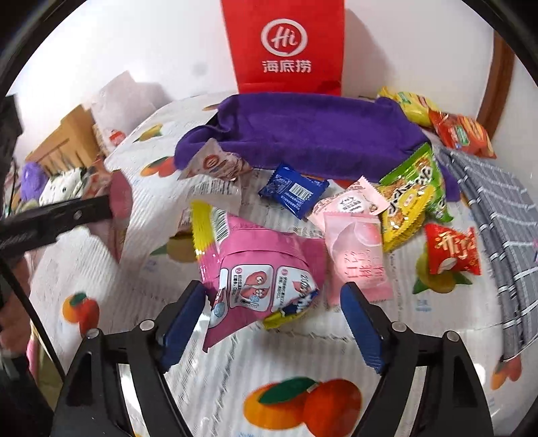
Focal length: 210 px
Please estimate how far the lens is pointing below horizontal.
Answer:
51 deg.
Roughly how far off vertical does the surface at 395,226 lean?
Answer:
33 deg.
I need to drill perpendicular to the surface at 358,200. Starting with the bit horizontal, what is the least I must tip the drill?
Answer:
85 deg.
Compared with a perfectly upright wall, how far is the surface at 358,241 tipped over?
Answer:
82 deg.
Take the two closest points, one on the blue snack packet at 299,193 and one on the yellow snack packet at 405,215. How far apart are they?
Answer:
5 cm.
